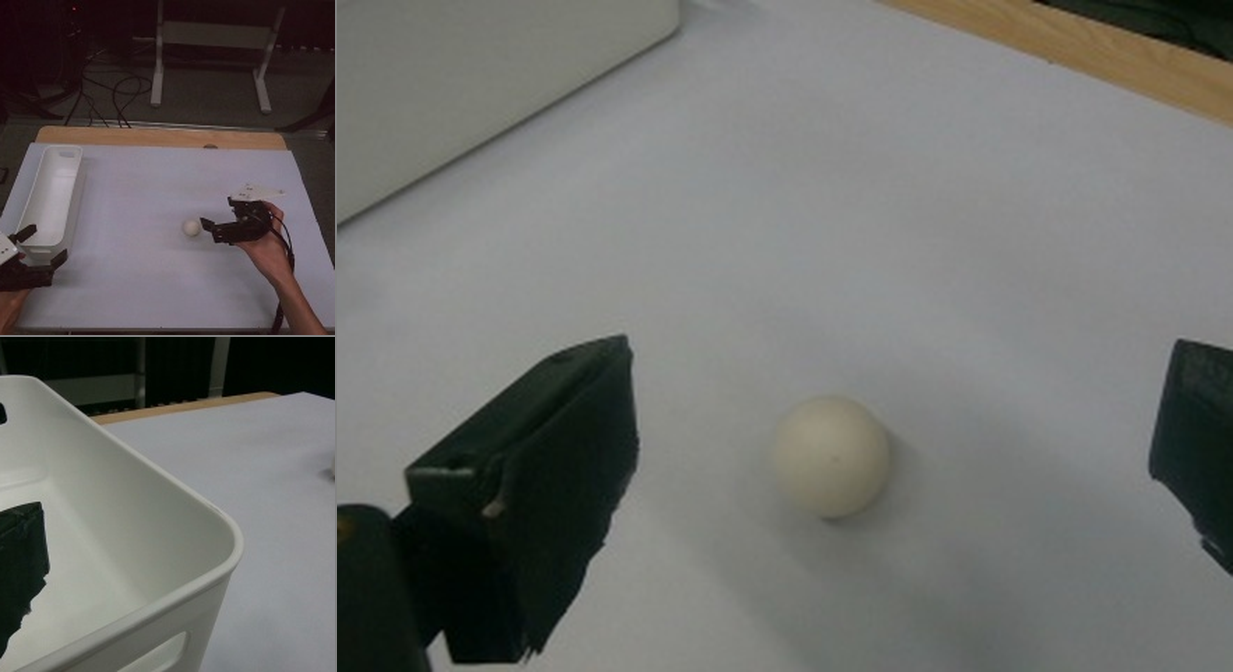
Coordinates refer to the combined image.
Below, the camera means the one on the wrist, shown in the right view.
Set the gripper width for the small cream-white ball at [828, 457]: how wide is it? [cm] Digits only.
3.8

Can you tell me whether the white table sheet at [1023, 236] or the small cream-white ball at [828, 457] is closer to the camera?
small cream-white ball

